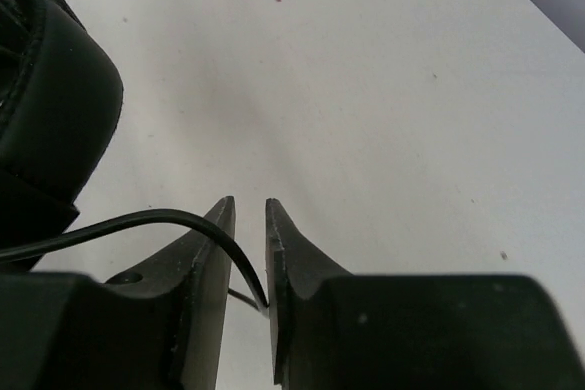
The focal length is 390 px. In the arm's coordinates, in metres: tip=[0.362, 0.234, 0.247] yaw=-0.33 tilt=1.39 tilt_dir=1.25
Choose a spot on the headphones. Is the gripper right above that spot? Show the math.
Headphones: pixel (60, 143)
Going straight down, the gripper lands at: (273, 306)
Offset right in the picture ≈ -0.048 m
Offset up in the picture ≈ -0.001 m
Picture right, in the arm's axes = (cos(yaw), sin(yaw)) = (cos(-0.33), sin(-0.33)) = (0.946, -0.324)
Picture up, in the arm's axes = (-sin(yaw), cos(yaw)) = (0.324, 0.946)
Move = offset right * picture right + offset up * picture up = -0.048 * (0.946, -0.324) + (-0.001) * (0.324, 0.946) = (-0.046, 0.015) m
Goal = tip + move = (0.362, 0.234) + (-0.046, 0.015) = (0.316, 0.249) m
Length of the move = sqrt((-0.046)^2 + 0.015^2) = 0.048 m
Lined up (within 0.02 m)? 0.048 >= 0.02, so no
